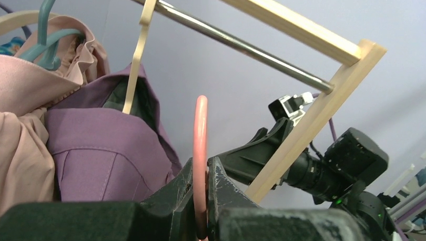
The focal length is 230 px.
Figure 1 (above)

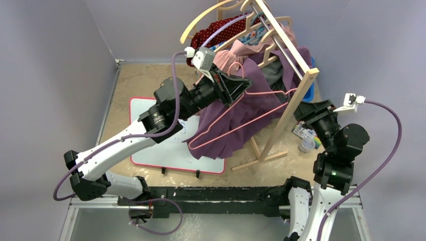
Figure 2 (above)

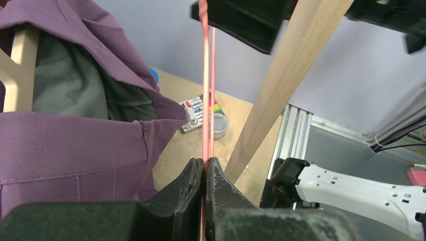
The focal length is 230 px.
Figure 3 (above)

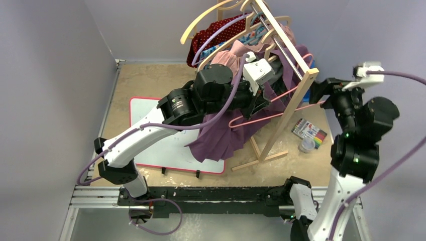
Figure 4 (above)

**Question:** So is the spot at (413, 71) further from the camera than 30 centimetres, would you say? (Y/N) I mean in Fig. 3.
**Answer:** Y

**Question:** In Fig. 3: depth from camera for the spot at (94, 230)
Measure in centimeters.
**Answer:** ~3.1 centimetres

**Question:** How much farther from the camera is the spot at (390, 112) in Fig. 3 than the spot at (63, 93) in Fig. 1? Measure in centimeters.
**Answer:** 41.9 centimetres

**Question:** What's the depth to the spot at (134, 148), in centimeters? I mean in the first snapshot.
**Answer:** ~18.8 centimetres

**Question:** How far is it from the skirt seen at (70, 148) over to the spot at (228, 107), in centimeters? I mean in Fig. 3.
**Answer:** ~59.4 centimetres

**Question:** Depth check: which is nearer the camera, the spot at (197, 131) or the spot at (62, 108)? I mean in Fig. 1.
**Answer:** The spot at (197, 131)

